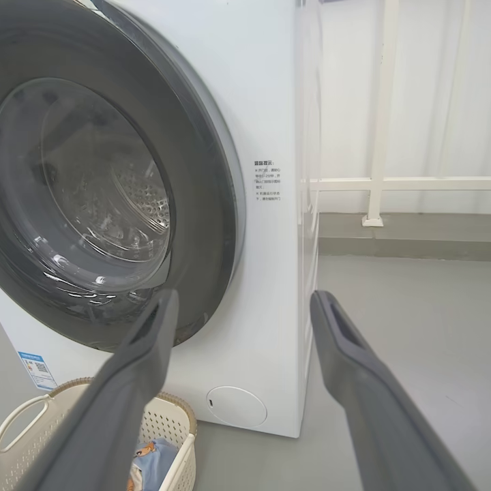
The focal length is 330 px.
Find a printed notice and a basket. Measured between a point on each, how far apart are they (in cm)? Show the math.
Printed notice: at (266, 171), depth ≈ 36.6 cm
Basket: at (169, 423), depth ≈ 52.6 cm
Difference across the image ≈ 38.7 cm
Depth difference = 52.6 − 36.6 = 16.0 cm
Straight-line distance = √(difference across the image² + depth difference²) = √(38.7² + 16.0²) = 41.9 cm
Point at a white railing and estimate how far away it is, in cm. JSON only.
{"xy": [378, 183], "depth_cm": 108.2}
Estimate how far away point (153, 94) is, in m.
0.32
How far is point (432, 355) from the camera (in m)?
0.71
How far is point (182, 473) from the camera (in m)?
0.43
